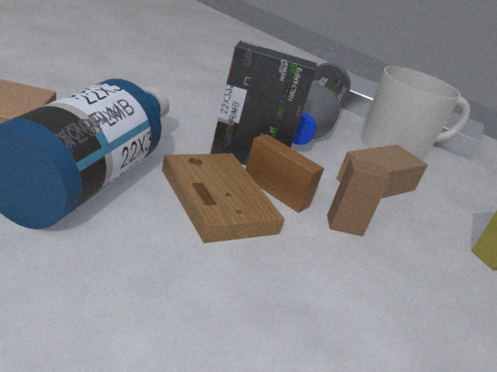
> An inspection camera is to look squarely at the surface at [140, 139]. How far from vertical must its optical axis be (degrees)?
76
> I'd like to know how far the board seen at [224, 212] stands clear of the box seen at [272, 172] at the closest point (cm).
0.7
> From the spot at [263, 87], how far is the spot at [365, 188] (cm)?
12.3
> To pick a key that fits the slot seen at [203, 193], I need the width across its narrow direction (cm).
1.0
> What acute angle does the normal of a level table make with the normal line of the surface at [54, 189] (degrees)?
90
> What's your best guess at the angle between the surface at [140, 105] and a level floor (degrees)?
40
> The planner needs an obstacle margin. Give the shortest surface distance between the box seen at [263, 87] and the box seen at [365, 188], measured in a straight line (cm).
6.4
